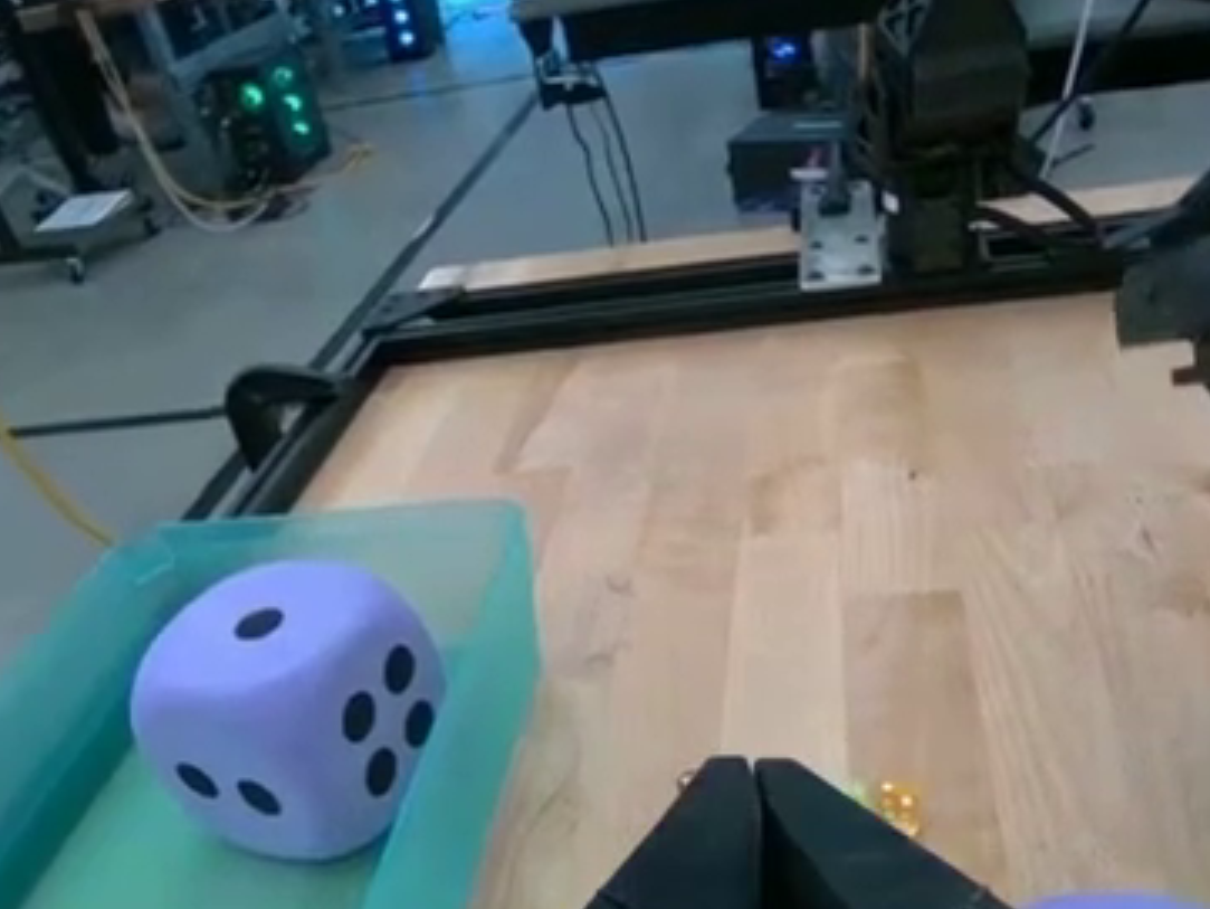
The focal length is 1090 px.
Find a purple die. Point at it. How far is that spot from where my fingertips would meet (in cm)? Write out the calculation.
Where the fingertips would meet: pixel (750, 794), depth ≈ 11.0 cm
Purple die: pixel (293, 675), depth ≈ 34.0 cm
Forward = object depth - fingertip depth = 34.0 - 11.0 = 23.0 cm
Right of the fingertips ≈ -12.2 cm
Down from the fingertips ≈ 0.3 cm
Straight-line distance = sqrt(forward^2 + right^2 + down^2) = sqrt(23.0^2 + (-12.2)^2 + 0.3^2) = 26.0 cm
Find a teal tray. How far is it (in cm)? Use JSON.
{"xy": [31, 907], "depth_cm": 38.5}
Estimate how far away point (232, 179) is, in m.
4.293
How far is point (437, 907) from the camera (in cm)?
33.4
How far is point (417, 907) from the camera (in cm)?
31.9
